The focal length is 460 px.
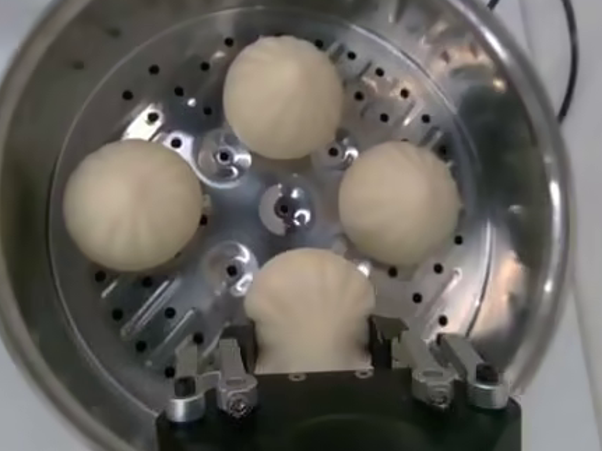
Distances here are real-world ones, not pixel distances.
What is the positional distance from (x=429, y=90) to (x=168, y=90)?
17.4 cm

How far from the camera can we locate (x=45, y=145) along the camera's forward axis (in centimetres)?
25.2

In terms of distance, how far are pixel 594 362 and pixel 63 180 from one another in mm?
504

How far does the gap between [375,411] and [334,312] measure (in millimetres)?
84

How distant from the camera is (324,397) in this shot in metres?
0.15

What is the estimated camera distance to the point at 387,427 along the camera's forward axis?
0.14 m

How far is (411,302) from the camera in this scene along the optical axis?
0.990 ft

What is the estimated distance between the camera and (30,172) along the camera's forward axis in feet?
0.79

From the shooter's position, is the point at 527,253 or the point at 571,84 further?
the point at 571,84

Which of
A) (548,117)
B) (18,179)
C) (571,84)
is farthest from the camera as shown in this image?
(571,84)

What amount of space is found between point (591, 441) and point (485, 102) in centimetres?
37.8

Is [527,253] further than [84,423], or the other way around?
[527,253]

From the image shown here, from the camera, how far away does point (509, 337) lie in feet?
0.81

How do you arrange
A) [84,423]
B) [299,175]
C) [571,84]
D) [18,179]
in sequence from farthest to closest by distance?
[571,84], [299,175], [18,179], [84,423]

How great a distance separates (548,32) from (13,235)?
1.761ft

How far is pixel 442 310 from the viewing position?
0.30 m

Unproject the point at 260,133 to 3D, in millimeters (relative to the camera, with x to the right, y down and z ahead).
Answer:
(-24, -53, 266)

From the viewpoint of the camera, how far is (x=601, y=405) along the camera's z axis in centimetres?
45.7

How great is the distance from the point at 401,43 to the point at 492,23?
6.5cm

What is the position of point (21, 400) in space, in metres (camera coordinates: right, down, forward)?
(-0.237, 0.148, 0.382)

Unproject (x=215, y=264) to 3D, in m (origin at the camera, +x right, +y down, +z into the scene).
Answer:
(-0.053, 0.024, 0.286)

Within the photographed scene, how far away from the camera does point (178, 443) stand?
0.13m
